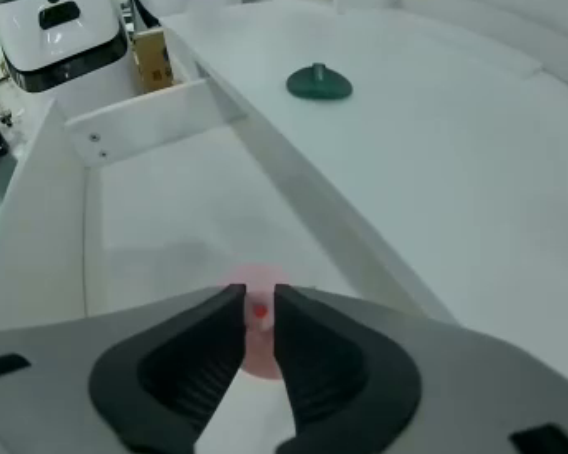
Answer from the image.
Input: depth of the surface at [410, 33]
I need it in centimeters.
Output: Approx. 32.5 centimeters.
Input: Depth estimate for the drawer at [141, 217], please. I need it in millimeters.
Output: Approx. 265 millimeters.
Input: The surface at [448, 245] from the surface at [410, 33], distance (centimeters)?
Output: Approx. 42.4 centimeters.
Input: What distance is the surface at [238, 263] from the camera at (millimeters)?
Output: Approx. 242 millimeters.
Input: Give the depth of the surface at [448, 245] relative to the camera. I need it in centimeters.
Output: Approx. 10.9 centimeters.
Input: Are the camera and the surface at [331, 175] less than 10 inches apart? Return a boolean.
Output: True
